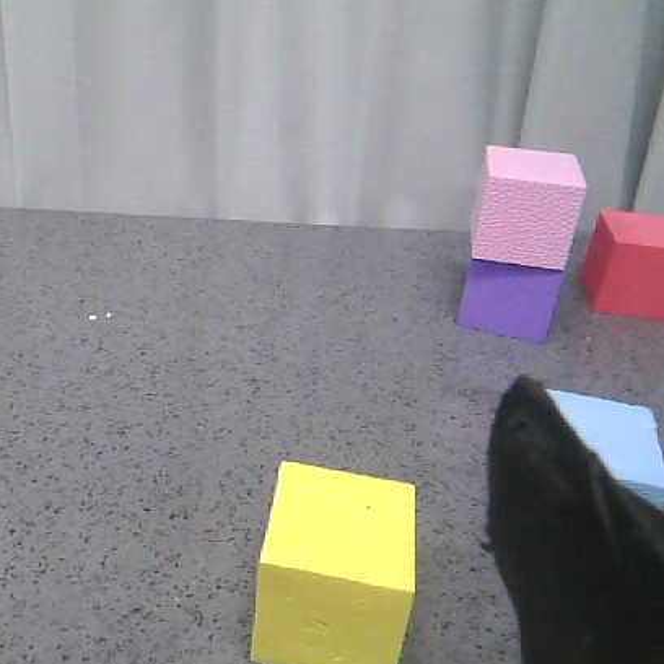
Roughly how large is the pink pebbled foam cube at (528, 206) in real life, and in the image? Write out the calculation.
Actual span ≈ 8.0 cm
Endpoints: (521, 265), (536, 152)
Apparent span = √((536 − 521)² + (265 − 152)²) = 114 px
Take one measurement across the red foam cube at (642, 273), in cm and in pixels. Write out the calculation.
Actual span ≈ 7.8 cm
Endpoints: (636, 317), (651, 215)
Apparent span = √((651 − 636)² + (317 − 215)²) = 103 px
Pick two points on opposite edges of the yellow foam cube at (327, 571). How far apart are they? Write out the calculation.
Actual span ≈ 5.8 cm
Endpoints: (261, 557), (414, 591)
Apparent span = √((414 − 261)² + (591 − 557)²) = 157 px
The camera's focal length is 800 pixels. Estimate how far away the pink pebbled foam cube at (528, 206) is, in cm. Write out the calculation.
Depth = focal length × actual span / apparent span = 800 × 8.0 / 114 = 56.1 cm
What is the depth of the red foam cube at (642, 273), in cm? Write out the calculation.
Depth = focal length × actual span / apparent span = 800 × 7.8 / 103 = 60.6 cm
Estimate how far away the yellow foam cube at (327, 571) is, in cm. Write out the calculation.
Depth = focal length × actual span / apparent span = 800 × 5.8 / 157 = 29.6 cm
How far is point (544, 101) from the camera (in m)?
0.654
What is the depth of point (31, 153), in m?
0.715
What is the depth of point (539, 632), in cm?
8.8
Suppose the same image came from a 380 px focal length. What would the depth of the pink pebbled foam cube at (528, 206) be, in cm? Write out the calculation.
Depth = focal length × actual span / apparent span = 380 × 8.0 / 114 = 26.7 cm
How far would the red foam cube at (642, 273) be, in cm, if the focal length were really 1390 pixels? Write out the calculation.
Depth = focal length × actual span / apparent span = 1390 × 7.8 / 103 = 105.3 cm
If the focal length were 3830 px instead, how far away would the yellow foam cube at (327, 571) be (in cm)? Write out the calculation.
Depth = focal length × actual span / apparent span = 3830 × 5.8 / 157 = 141.5 cm
